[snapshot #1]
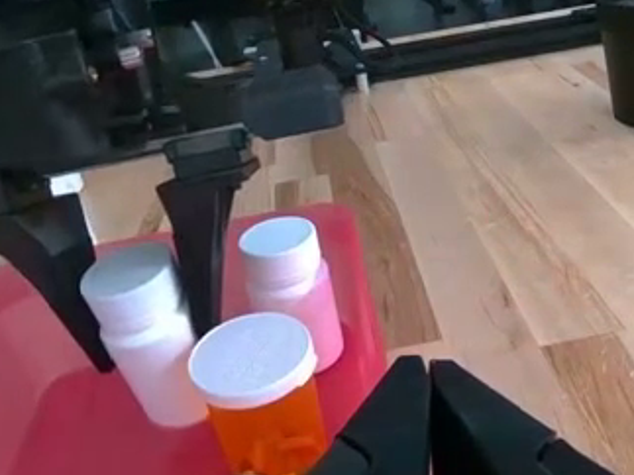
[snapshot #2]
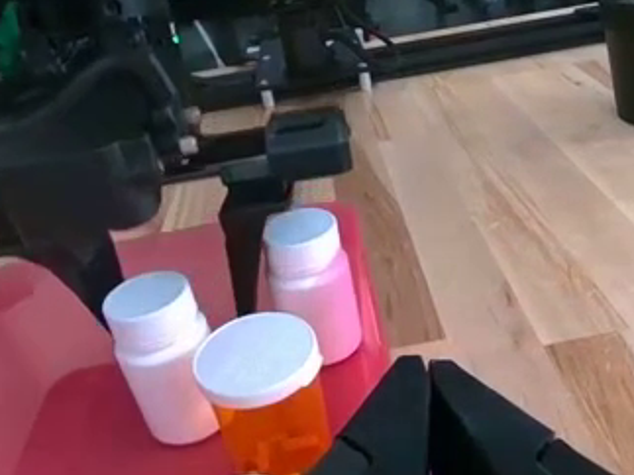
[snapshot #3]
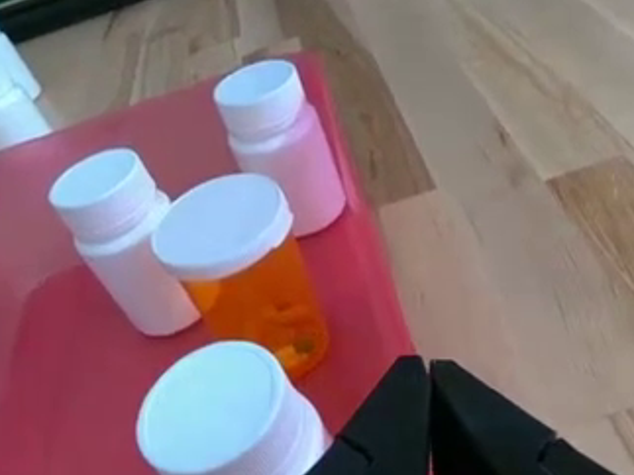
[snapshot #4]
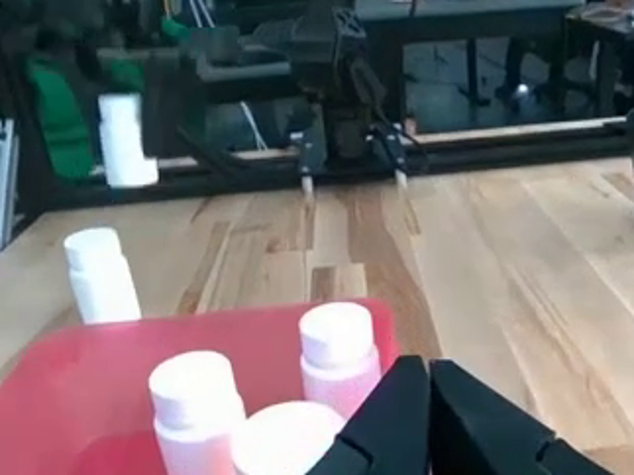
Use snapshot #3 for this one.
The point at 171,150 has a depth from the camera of 311 mm.
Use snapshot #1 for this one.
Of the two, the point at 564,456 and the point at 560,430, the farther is the point at 560,430.
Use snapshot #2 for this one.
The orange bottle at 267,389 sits 216 mm from the camera.
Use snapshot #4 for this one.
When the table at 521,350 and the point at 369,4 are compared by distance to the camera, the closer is the table at 521,350.
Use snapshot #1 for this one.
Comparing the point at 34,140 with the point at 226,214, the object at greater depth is the point at 226,214.
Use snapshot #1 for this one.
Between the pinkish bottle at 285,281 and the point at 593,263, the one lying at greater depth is the point at 593,263.
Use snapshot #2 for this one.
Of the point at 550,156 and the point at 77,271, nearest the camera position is the point at 77,271.
